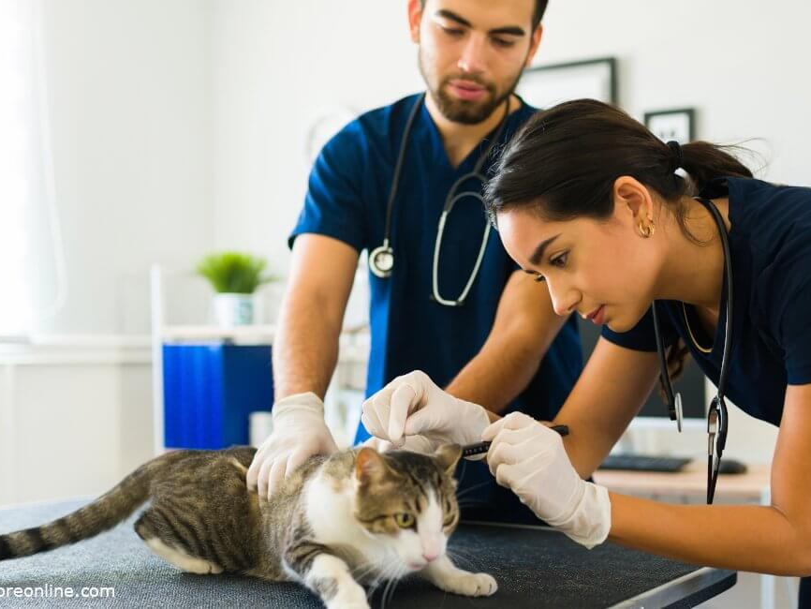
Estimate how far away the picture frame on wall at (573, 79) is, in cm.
335.5
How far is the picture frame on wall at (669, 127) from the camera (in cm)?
317.0
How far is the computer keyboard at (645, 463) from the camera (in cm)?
274.0
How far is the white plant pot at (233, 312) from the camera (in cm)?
357.0
